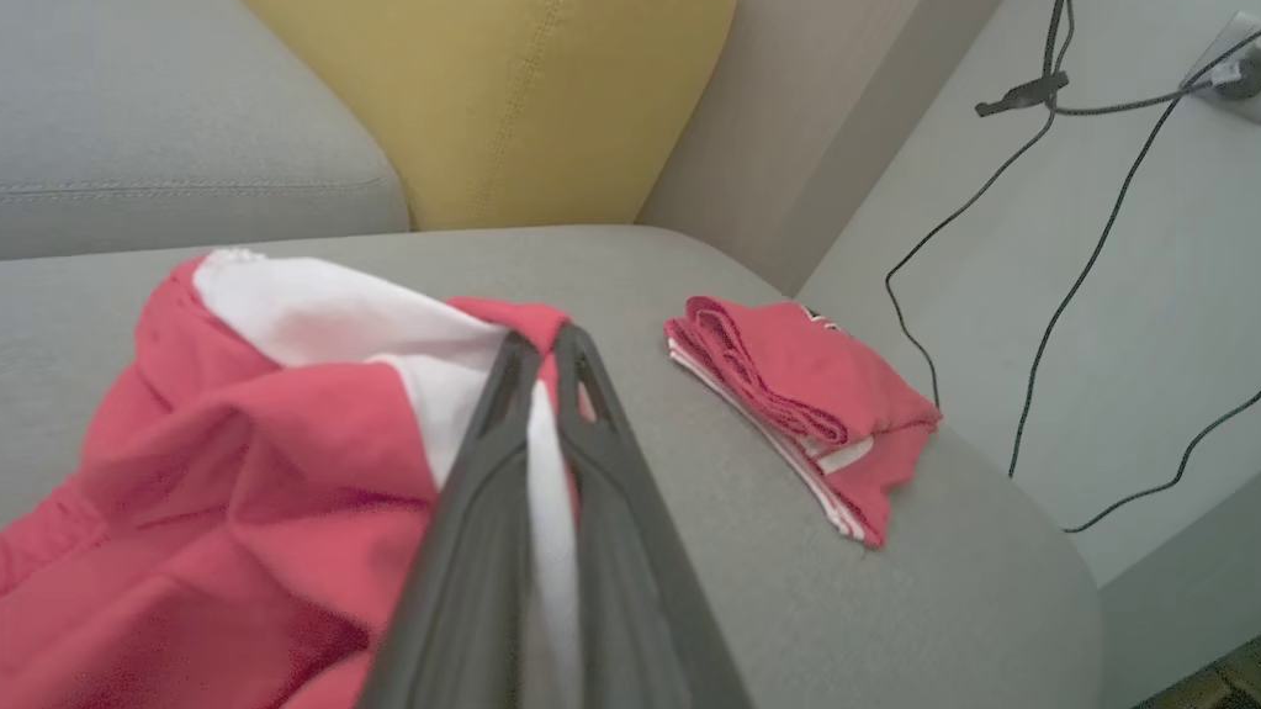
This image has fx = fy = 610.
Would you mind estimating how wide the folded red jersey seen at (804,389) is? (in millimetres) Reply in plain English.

Around 161 millimetres, I'd say.

